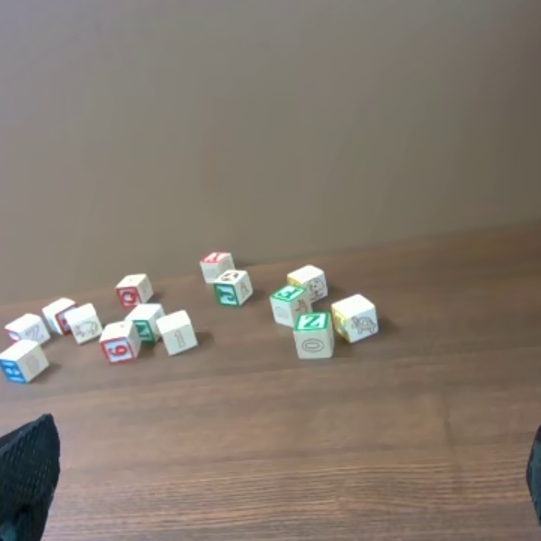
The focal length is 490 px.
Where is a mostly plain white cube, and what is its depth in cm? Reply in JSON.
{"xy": [176, 329], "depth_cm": 47.7}
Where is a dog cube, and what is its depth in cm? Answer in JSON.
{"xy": [23, 361], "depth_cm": 48.3}
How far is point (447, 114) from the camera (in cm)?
55.2
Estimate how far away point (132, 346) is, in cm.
48.8
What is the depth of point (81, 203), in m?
0.620
